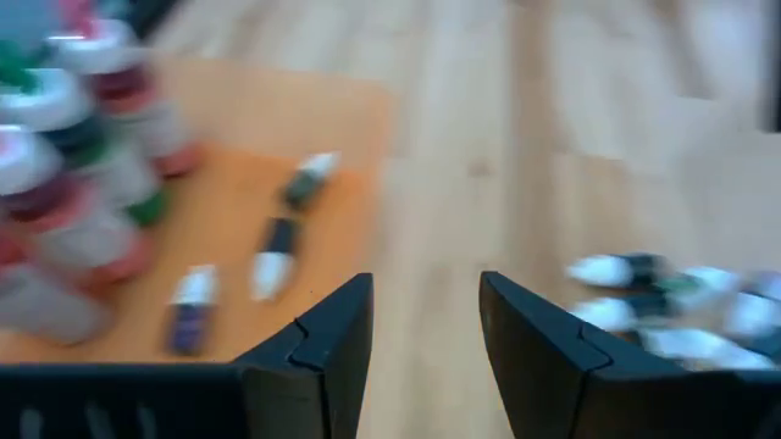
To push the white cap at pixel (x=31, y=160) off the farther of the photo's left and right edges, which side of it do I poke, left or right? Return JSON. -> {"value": "left"}
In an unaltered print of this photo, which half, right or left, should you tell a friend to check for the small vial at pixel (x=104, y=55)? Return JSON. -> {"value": "left"}
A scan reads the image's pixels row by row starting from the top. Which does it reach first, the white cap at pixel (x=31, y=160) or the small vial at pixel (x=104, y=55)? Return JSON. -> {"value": "the small vial"}
